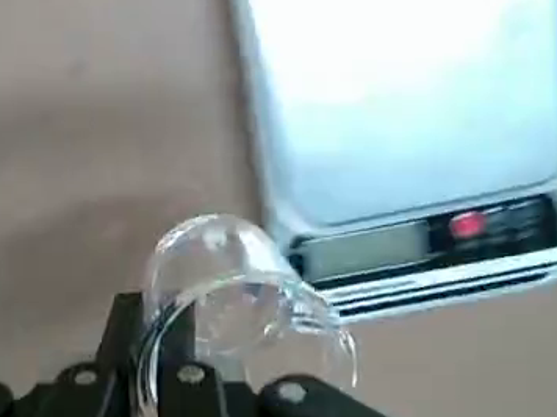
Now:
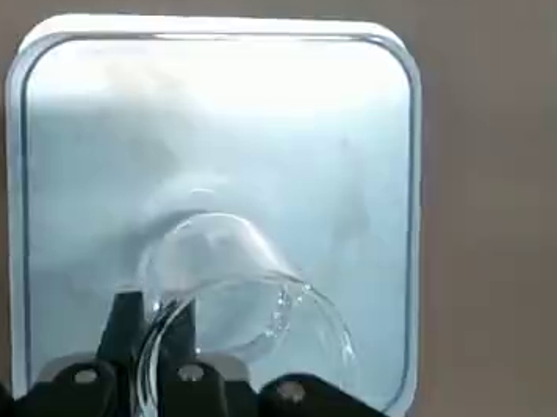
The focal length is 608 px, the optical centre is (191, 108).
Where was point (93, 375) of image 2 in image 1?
on the gripper
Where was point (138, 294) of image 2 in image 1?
on the gripper
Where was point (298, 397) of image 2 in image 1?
on the gripper
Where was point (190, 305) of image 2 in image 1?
on the gripper
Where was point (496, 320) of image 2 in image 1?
out of view
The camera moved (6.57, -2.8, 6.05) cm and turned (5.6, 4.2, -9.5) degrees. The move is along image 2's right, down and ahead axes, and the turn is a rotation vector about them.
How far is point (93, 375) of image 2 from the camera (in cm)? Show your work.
Same point in image 1: it moves with the camera, so can't triangulate
Depth: about 11.0 cm
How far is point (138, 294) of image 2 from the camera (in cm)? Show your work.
Same point in image 1: it moves with the camera, so can't triangulate
Depth: about 14.9 cm
